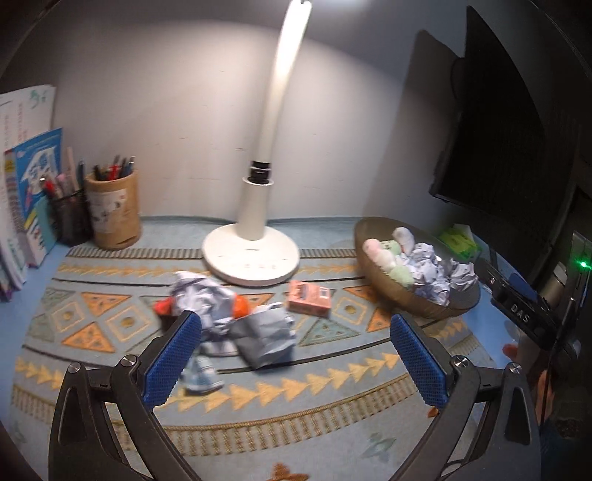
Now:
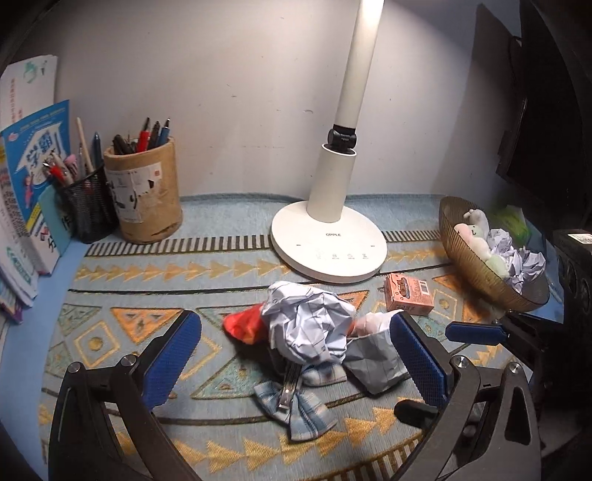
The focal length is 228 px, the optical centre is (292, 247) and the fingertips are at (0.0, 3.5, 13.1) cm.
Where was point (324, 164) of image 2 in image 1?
[245, 193]
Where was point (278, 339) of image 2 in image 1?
[177, 308]
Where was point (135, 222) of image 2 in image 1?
[105, 233]
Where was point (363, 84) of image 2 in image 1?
[274, 126]
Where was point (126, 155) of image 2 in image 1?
[101, 181]
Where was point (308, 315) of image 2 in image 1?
[196, 292]
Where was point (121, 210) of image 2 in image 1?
[96, 223]
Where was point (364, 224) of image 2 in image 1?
[282, 242]
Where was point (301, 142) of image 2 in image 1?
[234, 174]
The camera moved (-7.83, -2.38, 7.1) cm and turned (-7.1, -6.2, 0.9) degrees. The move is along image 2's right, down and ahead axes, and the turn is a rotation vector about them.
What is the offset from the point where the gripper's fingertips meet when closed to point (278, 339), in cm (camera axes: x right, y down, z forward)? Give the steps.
In image 1: (177, 308)
Lens distortion: too large to triangulate
Estimated depth ≈ 13.7 cm
Right of the camera ≈ -1.0 cm
Down from the camera ≈ 5.9 cm
From the fingertips = (right, down, depth) − fingertips = (-1.0, 5.9, 13.7) − (0.0, 3.5, 13.1) = (-1.0, 2.4, 0.6) cm
Would closing now pinch that exact spot? no
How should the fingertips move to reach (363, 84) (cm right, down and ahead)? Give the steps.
In image 1: (274, 126)
Lens distortion: too large to triangulate
Estimated depth ≈ 20.1 cm
Right of the camera ≈ 8.0 cm
Down from the camera ≈ -18.5 cm
From the fingertips = (right, down, depth) − fingertips = (8.0, -18.5, 20.1) − (0.0, 3.5, 13.1) = (8.0, -22.0, 7.0) cm
Would closing now pinch that exact spot? no
